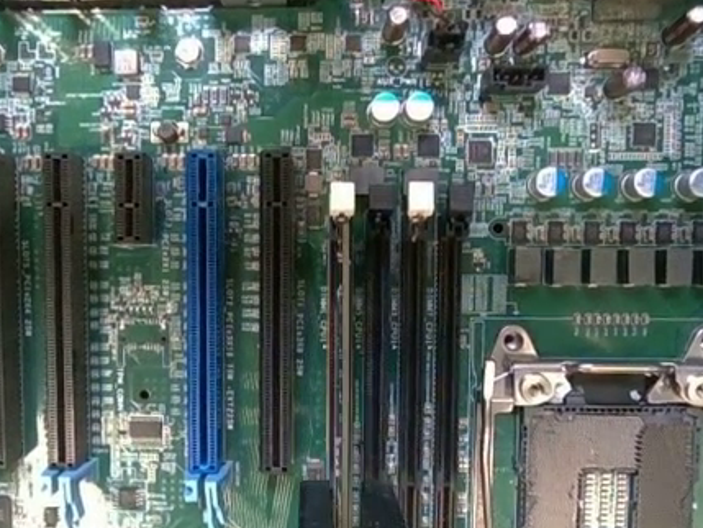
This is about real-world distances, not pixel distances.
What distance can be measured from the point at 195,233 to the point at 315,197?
1.40 inches

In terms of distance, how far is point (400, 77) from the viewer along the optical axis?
18.8cm

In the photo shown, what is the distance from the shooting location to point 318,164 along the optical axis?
0.613ft

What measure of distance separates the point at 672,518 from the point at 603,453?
2.8cm

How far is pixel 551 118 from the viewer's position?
190mm

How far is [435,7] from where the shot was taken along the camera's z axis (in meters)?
0.167

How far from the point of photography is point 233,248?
0.186 m

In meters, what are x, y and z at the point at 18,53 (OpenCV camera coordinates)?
(-0.097, -0.062, 0.184)

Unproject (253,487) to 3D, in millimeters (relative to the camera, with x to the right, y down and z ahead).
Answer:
(-29, 66, 186)

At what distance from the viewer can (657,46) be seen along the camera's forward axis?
0.627 feet

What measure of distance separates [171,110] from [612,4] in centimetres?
12.5

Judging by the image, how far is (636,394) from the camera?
0.189 metres

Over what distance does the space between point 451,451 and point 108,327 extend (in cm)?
10.6

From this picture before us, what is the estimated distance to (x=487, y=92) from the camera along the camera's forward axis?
18.8 centimetres
